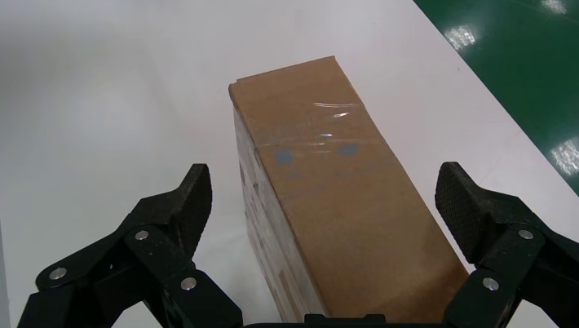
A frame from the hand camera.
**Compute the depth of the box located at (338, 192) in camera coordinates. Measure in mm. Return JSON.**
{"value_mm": 140}

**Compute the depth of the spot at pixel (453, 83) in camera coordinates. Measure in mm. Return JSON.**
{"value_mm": 446}

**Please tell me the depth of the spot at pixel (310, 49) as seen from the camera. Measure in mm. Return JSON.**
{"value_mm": 464}

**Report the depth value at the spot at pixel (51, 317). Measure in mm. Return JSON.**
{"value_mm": 75}

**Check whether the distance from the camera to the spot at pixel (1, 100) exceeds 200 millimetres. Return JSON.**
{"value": true}

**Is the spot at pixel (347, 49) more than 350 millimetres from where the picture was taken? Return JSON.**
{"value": true}

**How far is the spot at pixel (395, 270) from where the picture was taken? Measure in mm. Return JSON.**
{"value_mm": 128}

